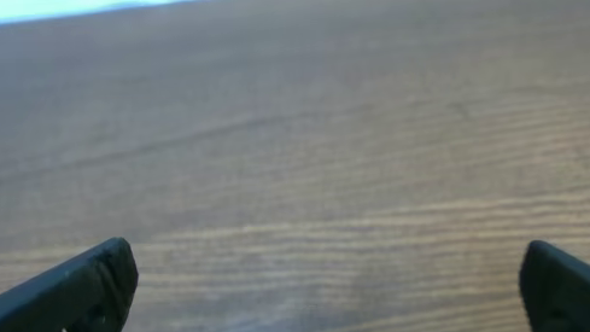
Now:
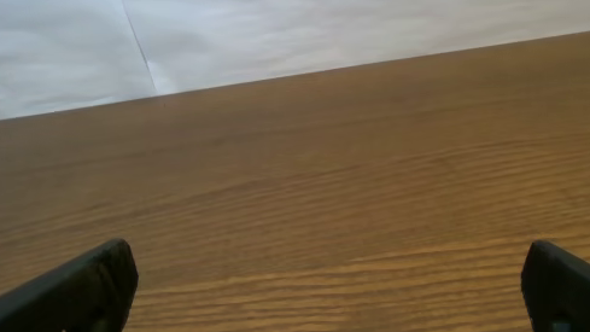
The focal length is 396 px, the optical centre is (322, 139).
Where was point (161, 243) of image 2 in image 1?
[172, 184]
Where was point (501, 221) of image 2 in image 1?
[512, 179]
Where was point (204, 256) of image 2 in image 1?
[217, 202]
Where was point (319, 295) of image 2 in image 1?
[332, 248]
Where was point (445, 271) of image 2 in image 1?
[455, 229]
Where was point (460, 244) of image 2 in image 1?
[470, 202]
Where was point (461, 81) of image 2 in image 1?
[483, 6]
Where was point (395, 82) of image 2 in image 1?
[411, 3]
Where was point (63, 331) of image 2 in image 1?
on the gripper
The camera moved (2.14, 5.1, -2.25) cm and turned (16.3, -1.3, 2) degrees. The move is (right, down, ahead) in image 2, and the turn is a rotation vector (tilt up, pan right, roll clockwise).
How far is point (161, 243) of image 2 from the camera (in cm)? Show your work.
In image 1: (172, 184)
Lens distortion: small
Corrected for the turn = (172, 184) rotated by (-16.3, 1.3, -2) degrees = (175, 310)
Parallax in y = 310 - 243 = 67 px
Pixels from centre = 310 - 139 = 171 px
Depth = (focal length * move down - pixels from centre * move ahead) / parallax = (396 * 5.1 - 171 * (-2.25)) / 67 = (2019.6 - (-384.75)) / 67 = 2404.35 / 67 = 35.9 cm
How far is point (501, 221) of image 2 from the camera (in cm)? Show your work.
In image 1: (512, 179)
Lens distortion: small
Corrected for the turn = (512, 179) rotated by (-16.3, 1.3, -2) degrees = (541, 293)
Parallax in y = 293 - 221 = 72 px
Pixels from centre = 293 - 139 = 154 px
Depth = (focal length * move down - pixels from centre * move ahead) / parallax = (396 * 5.1 - 154 * (-2.25)) / 72 = (2019.6 - (-346.5)) / 72 = 2366.1 / 72 = 32.9 cm
